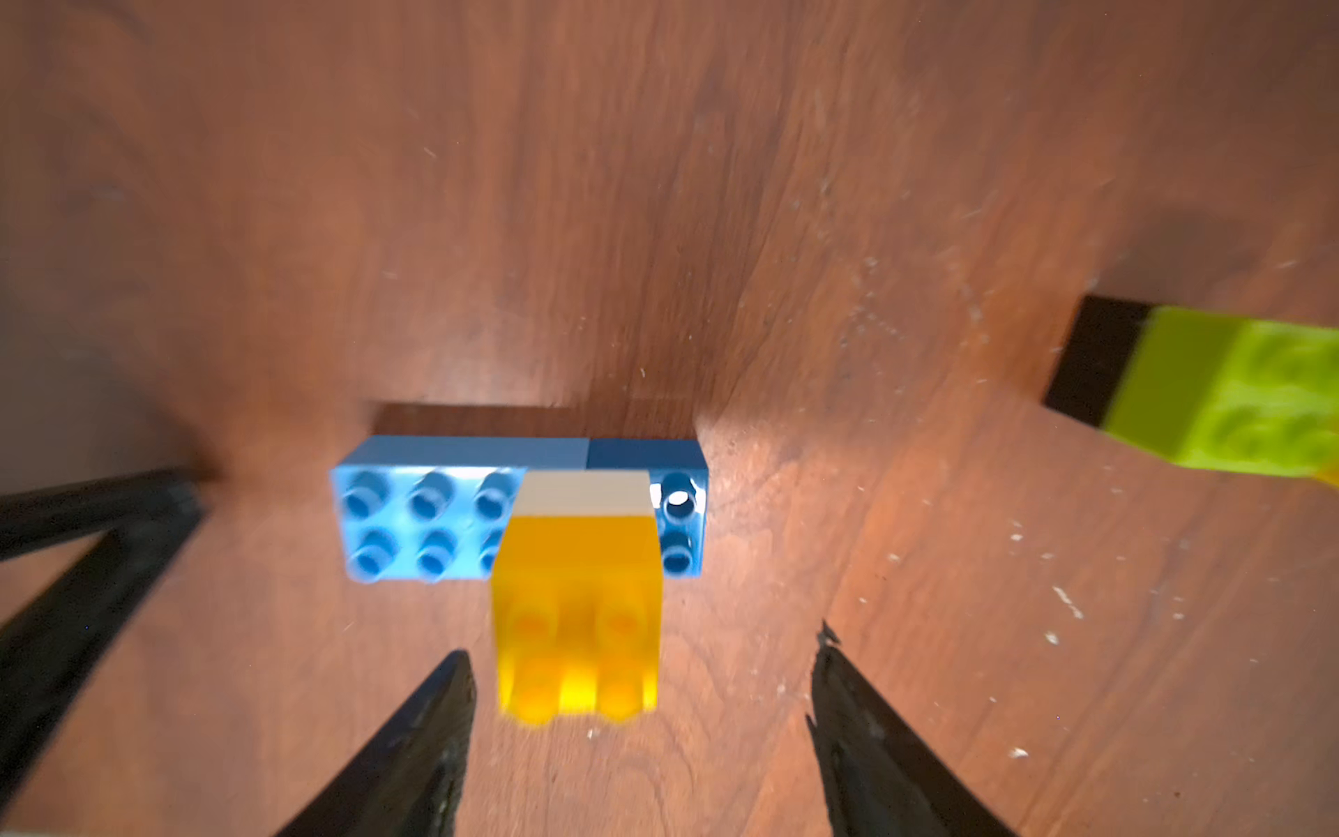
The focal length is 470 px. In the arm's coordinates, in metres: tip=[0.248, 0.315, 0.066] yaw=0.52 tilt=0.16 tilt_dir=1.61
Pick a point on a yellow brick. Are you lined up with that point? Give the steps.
Yellow brick: at (581, 579)
Spot straight below the gripper: (658, 683)
Offset right in the picture ≈ -0.015 m
Offset up in the picture ≈ 0.024 m
Picture right, in the arm's axes = (cos(yaw), sin(yaw)) = (cos(0.52), sin(0.52)) = (0.868, 0.497)
Picture up, in the arm's axes = (-sin(yaw), cos(yaw)) = (-0.497, 0.868)
Move = offset right × picture right + offset up × picture up = -0.015 × (0.868, 0.497) + 0.024 × (-0.497, 0.868) = (-0.025, 0.013) m
Goal = tip + move = (0.248, 0.315) + (-0.025, 0.013) = (0.223, 0.328) m
Distance to move = √((-0.025)² + 0.013²) = 0.028 m
Lined up (within 0.02 m)? 0.028 ≥ 0.02, so no
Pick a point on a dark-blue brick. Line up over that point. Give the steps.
Dark-blue brick: at (681, 526)
Spot straight below the gripper: (658, 683)
Offset right in the picture ≈ 0.008 m
Offset up in the picture ≈ 0.013 m
Picture right, in the arm's axes = (cos(yaw), sin(yaw)) = (cos(0.52), sin(0.52)) = (0.868, 0.497)
Picture up, in the arm's axes = (-sin(yaw), cos(yaw)) = (-0.497, 0.868)
Move = offset right × picture right + offset up × picture up = 0.008 × (0.868, 0.497) + 0.013 × (-0.497, 0.868) = (0.000, 0.015) m
Goal = tip + move = (0.248, 0.315) + (0.000, 0.015) = (0.248, 0.330) m
Distance to move = √(0.000² + 0.015²) = 0.015 m
Lined up already (within 0.02 m)? 0.015 < 0.02, so yes
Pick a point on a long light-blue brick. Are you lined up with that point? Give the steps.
Long light-blue brick: at (427, 522)
Spot straight below the gripper: (658, 683)
Offset right in the picture ≈ -0.056 m
Offset up in the picture ≈ 0.016 m
Picture right, in the arm's axes = (cos(yaw), sin(yaw)) = (cos(0.52), sin(0.52)) = (0.868, 0.497)
Picture up, in the arm's axes = (-sin(yaw), cos(yaw)) = (-0.497, 0.868)
Move = offset right × picture right + offset up × picture up = -0.056 × (0.868, 0.497) + 0.016 × (-0.497, 0.868) = (-0.057, -0.014) m
Goal = tip + move = (0.248, 0.315) + (-0.057, -0.014) = (0.191, 0.301) m
Distance to move = √((-0.057)² + (-0.014)²) = 0.059 m
Lined up (within 0.02 m)? 0.059 ≥ 0.02, so no
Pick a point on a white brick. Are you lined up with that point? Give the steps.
White brick: at (588, 494)
Spot straight below the gripper: (658, 683)
Offset right in the picture ≈ -0.015 m
Offset up in the picture ≈ 0.027 m
Picture right, in the arm's axes = (cos(yaw), sin(yaw)) = (cos(0.52), sin(0.52)) = (0.868, 0.497)
Picture up, in the arm's axes = (-sin(yaw), cos(yaw)) = (-0.497, 0.868)
Move = offset right × picture right + offset up × picture up = -0.015 × (0.868, 0.497) + 0.027 × (-0.497, 0.868) = (-0.026, 0.016) m
Goal = tip + move = (0.248, 0.315) + (-0.026, 0.016) = (0.222, 0.331) m
Distance to move = √((-0.026)² + 0.016²) = 0.031 m
Lined up (within 0.02 m)? 0.031 ≥ 0.02, so no
